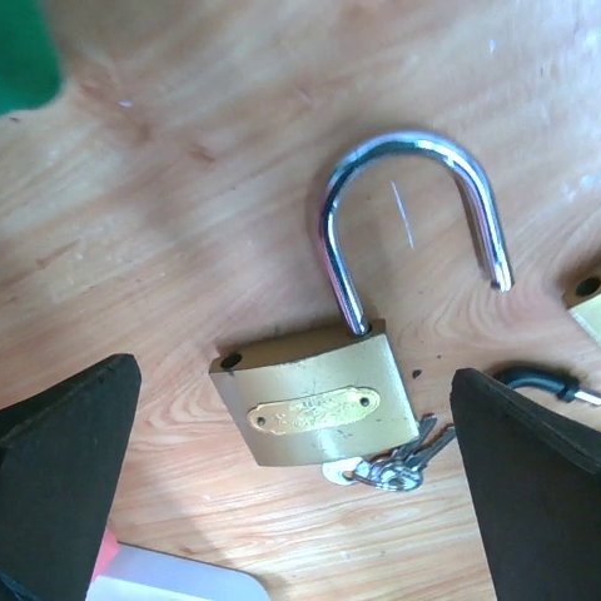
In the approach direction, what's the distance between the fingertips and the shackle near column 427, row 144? 2 inches
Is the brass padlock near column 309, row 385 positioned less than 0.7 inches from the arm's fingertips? no
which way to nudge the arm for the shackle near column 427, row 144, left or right right
